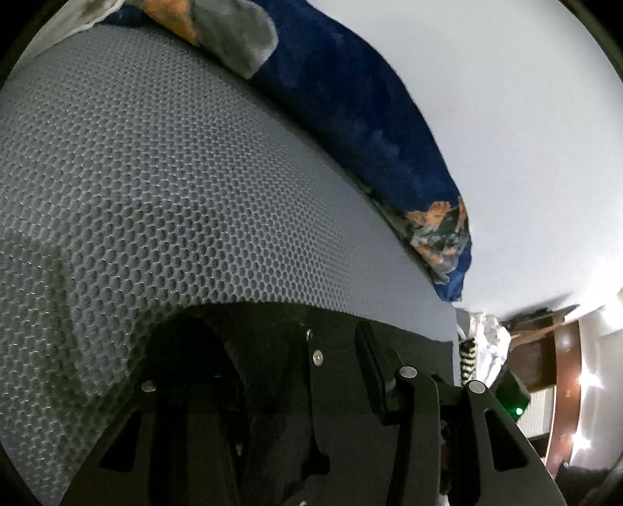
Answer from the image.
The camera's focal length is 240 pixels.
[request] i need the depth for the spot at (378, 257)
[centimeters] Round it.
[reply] ~28 cm.
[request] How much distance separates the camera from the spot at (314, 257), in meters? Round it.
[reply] ~0.18 m.
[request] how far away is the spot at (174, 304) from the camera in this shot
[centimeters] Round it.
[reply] ~9 cm.
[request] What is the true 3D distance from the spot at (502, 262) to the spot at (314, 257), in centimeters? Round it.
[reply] ~77 cm.
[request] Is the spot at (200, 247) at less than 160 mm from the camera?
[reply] Yes.
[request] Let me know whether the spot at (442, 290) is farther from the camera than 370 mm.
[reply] Yes.
